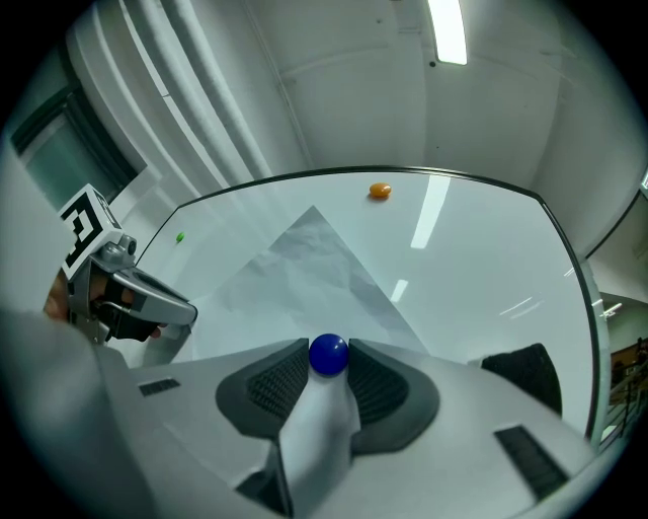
Q: Report the point-to-point distance between pixel (415,150) and pixel (287,165). I need it in centimetres. Reply in plain English.
A: The 3D distance between pixel (415,150) and pixel (287,165) comes to 135.2 centimeters.
Q: depth from camera for pixel (410,291)
I need it in centimetres. Reply in plain English.
A: The z-distance from the camera to pixel (410,291) is 11.7 centimeters.
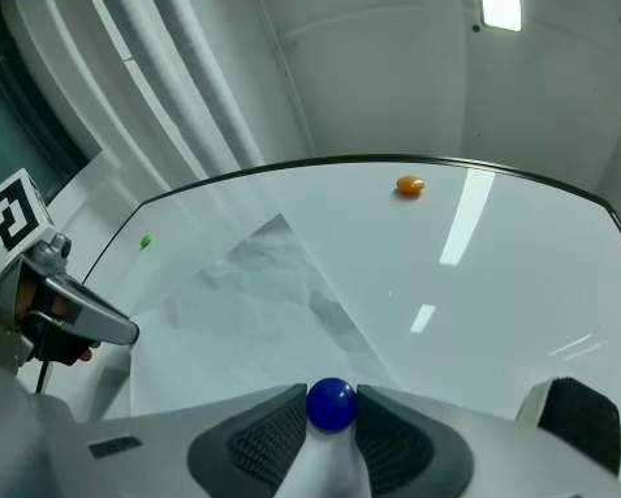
Q: Report the point-to-point distance between pixel (340,292) and pixel (324,234). I need it in centimetres. Reply in plain English.
A: The 3D distance between pixel (340,292) and pixel (324,234) comes to 6.9 centimeters.
Q: depth from camera for pixel (421,295)
I need it in centimetres. Reply in plain English.
A: The z-distance from the camera to pixel (421,295) is 12.3 centimeters.
